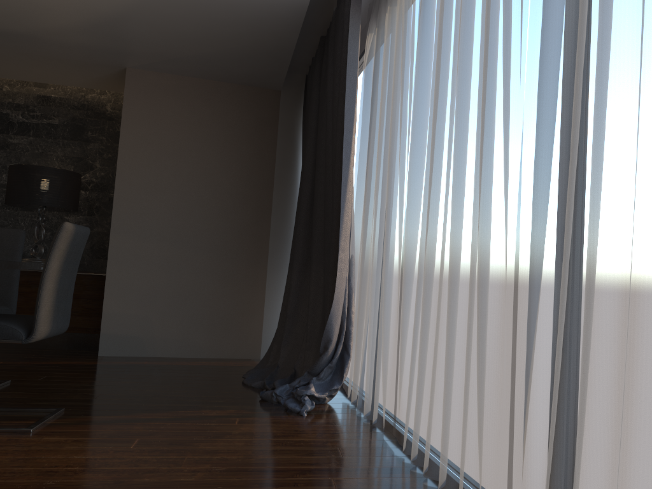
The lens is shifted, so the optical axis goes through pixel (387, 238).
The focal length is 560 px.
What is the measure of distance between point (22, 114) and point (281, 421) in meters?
4.61

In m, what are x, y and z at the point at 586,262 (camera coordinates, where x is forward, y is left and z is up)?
(1.45, -0.51, -0.06)

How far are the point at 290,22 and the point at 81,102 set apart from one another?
310 cm

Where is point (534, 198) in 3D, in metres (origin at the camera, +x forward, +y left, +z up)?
(1.56, -0.41, 0.11)

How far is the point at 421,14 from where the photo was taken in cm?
263

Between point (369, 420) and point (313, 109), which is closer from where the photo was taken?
point (369, 420)

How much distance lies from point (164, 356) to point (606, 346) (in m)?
4.39

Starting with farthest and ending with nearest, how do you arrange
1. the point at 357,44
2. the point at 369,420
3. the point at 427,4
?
1. the point at 357,44
2. the point at 369,420
3. the point at 427,4

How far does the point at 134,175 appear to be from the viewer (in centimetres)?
487

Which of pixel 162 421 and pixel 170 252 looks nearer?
pixel 162 421

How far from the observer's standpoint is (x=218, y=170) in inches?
200

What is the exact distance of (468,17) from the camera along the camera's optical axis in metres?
2.17

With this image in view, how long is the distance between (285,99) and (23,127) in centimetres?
270

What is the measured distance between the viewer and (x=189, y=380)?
12.9 feet

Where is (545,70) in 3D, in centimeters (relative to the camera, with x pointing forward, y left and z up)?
(156, -44, 47)

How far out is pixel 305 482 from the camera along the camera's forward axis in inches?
83.8

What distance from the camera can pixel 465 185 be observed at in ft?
6.95

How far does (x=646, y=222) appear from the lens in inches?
47.7

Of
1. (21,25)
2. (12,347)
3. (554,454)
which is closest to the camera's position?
(554,454)

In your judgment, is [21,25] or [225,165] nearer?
[21,25]

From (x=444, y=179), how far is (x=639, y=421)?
54.2 inches

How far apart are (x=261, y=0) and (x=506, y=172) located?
247 cm

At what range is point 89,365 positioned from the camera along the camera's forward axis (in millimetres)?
4246
